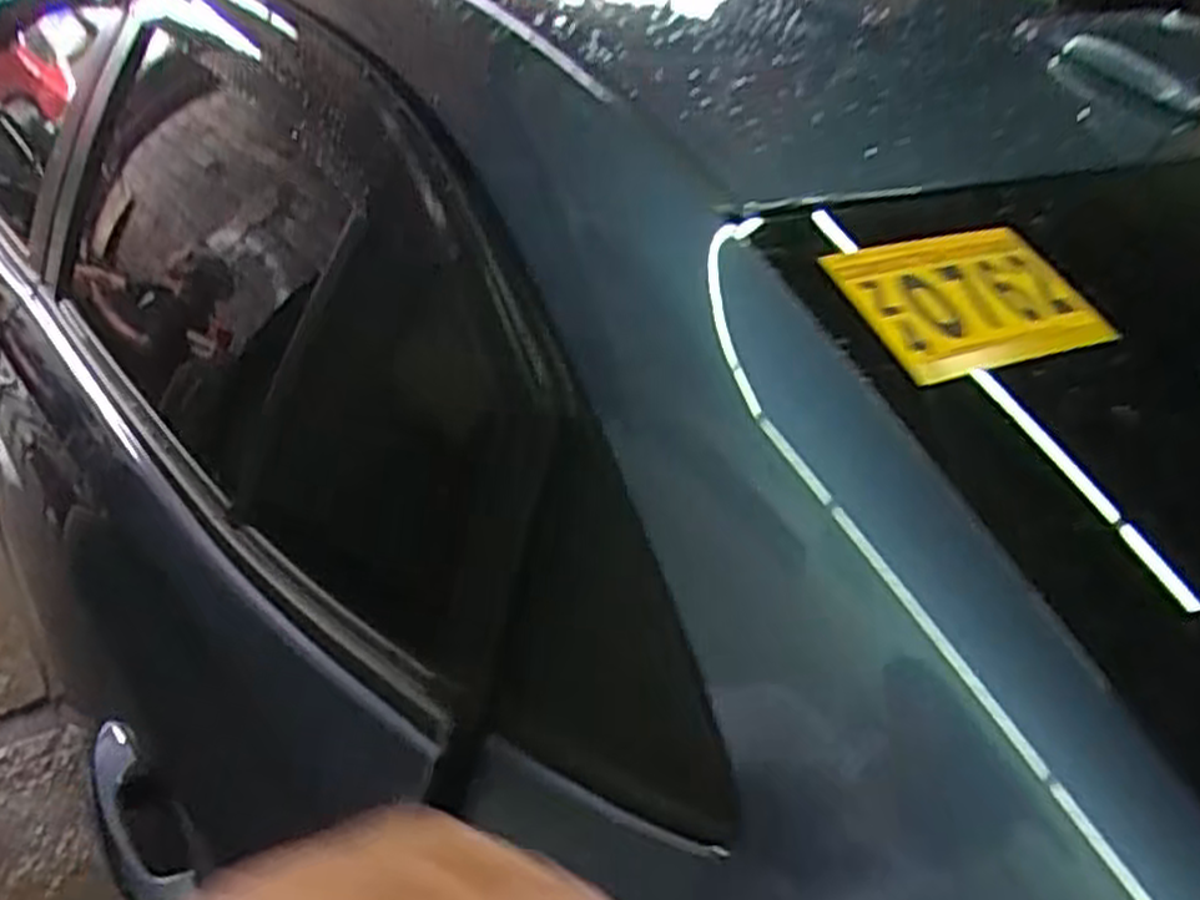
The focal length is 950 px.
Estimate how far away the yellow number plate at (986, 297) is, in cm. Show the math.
Edge pixels: (819, 260), (1117, 338)
Physical size ~ 16.8 cm
Apparent size = sqrt((1117 - 819)**2 + (338 - 260)**2) = 308 px
Depth = focal length * physical size / apparent size = 950 * 16.8 / 308 = 51.8 cm
